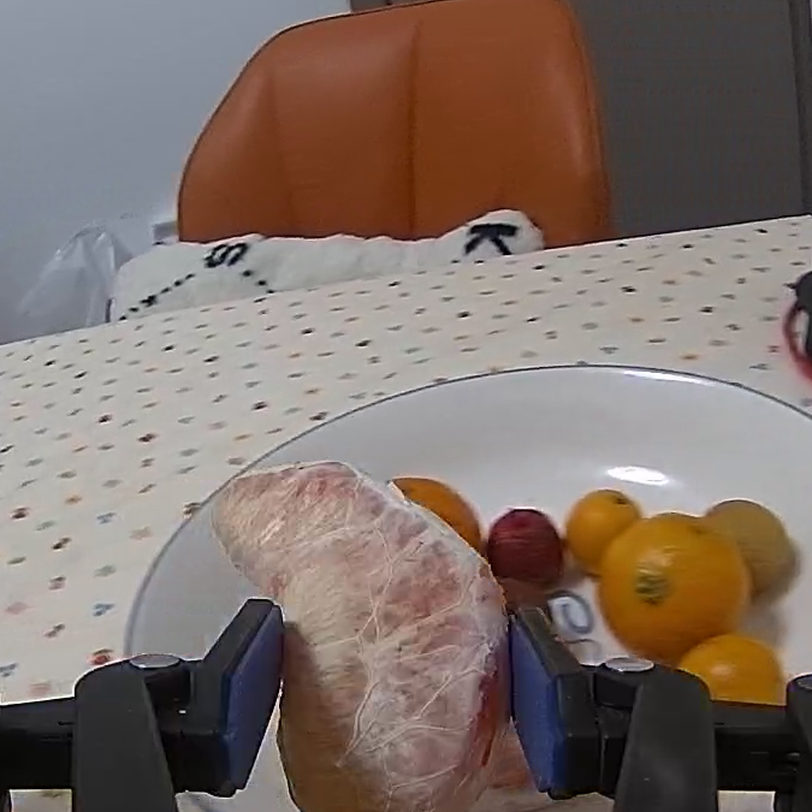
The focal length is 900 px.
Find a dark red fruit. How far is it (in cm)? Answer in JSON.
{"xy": [523, 545], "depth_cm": 25.4}
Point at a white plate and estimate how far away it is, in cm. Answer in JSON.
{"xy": [523, 436], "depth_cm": 30.4}
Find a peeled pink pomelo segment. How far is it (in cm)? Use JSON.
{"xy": [396, 615], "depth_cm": 13.6}
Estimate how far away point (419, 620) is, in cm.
13.5
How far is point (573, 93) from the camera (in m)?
0.696
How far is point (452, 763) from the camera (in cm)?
12.1
